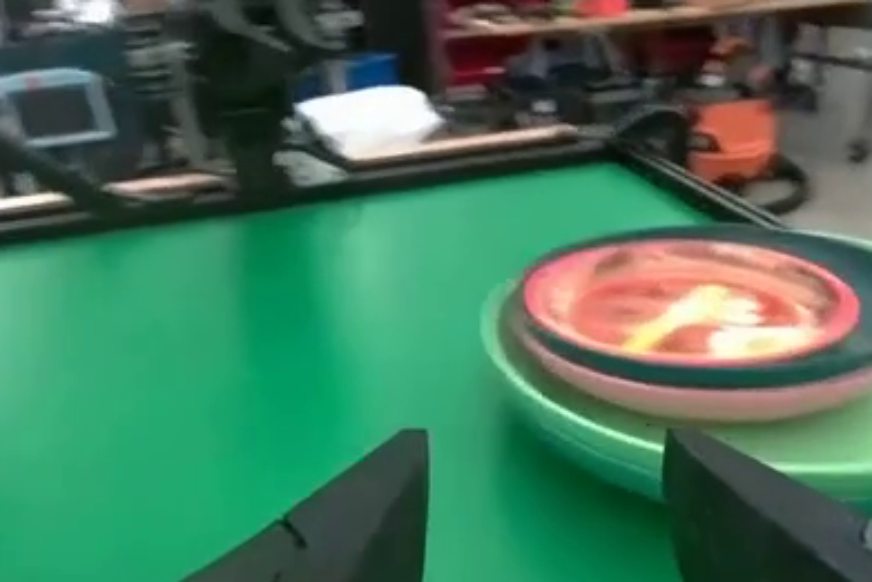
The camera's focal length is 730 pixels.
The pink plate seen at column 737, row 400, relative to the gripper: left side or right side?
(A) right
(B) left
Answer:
(A) right
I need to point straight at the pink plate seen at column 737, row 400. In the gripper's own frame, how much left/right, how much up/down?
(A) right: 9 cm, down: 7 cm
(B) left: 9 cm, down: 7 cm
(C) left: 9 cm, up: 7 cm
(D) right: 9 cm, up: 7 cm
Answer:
(A) right: 9 cm, down: 7 cm
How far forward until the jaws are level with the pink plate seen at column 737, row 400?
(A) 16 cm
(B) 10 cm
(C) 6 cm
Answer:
(A) 16 cm
